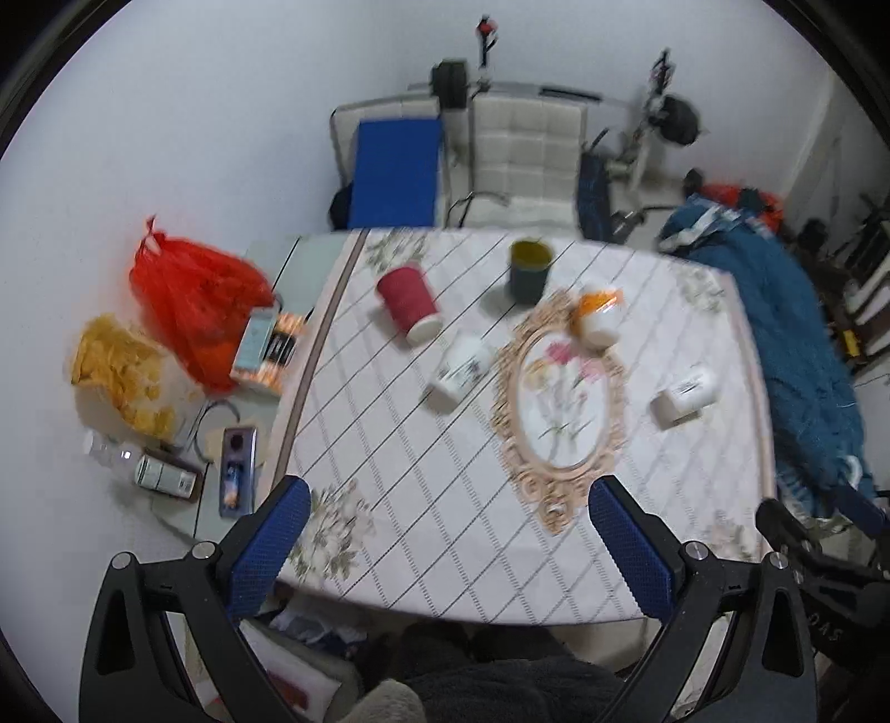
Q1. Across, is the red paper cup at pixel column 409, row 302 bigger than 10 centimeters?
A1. No

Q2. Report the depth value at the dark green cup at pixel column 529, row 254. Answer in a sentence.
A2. The depth is 51.8 centimeters.

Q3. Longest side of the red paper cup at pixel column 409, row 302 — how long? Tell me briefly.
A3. 13.0 centimeters, roughly.

